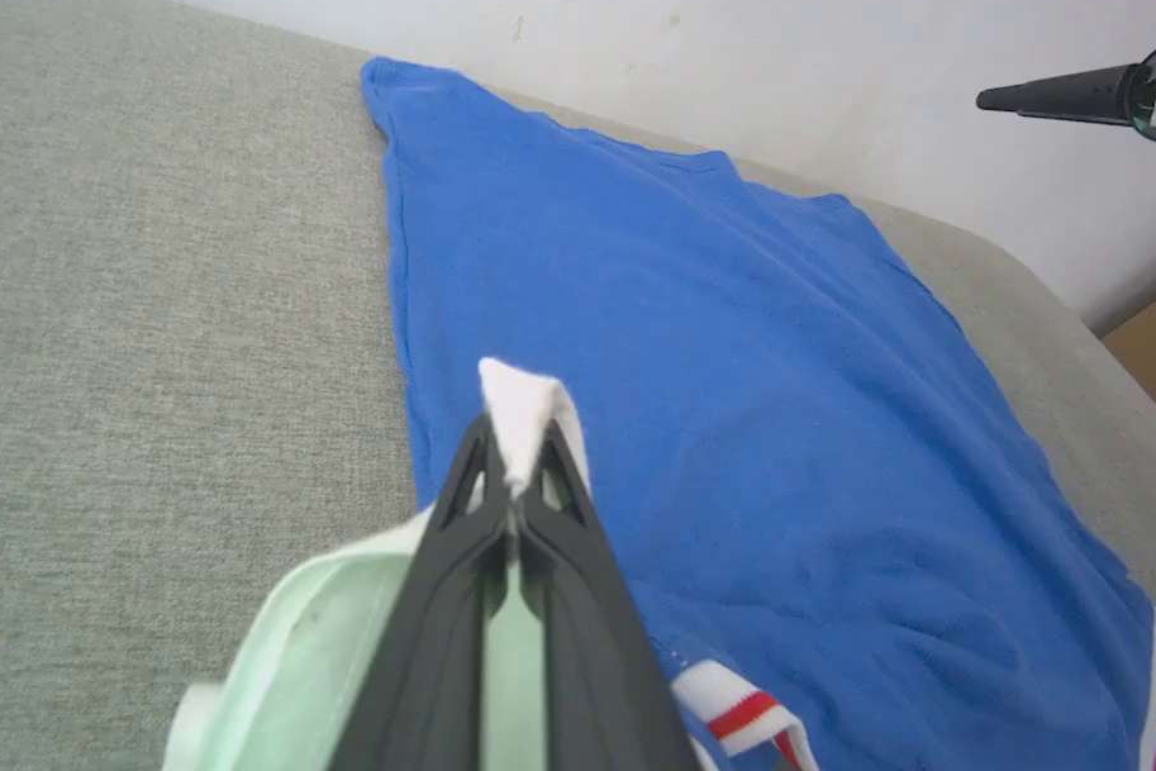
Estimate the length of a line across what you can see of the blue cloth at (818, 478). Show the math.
True span ≈ 37.4 cm
Opposite edges: (385, 178), (1147, 706)
Span in the image = √((1147 - 385)² + (706 - 178)²) = 927 px
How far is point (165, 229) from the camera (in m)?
0.216
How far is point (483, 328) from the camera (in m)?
0.233
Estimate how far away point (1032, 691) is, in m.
0.200
